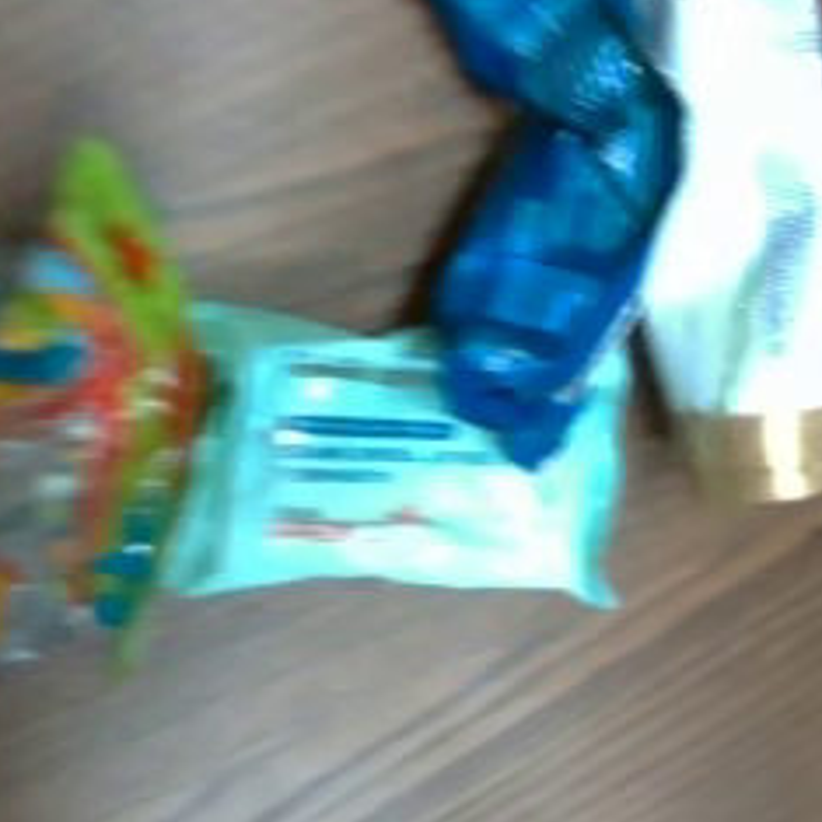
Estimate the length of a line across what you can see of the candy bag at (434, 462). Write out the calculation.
Real size ≈ 12.0 cm
Endpoints: (201, 449), (620, 473)
Apparent size = √((620 - 201)² + (473 - 449)²) = 420 px
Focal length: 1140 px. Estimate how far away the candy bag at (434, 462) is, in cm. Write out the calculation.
Depth = focal length · real size / apparent size = 1140 · 12.0 / 420 = 32.6 cm
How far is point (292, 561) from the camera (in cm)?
30.1
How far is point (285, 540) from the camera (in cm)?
29.8
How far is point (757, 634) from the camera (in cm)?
38.7
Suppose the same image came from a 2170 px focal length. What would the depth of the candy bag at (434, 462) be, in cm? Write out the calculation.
Depth = focal length · real size / apparent size = 2170 · 12.0 / 420 = 62.0 cm
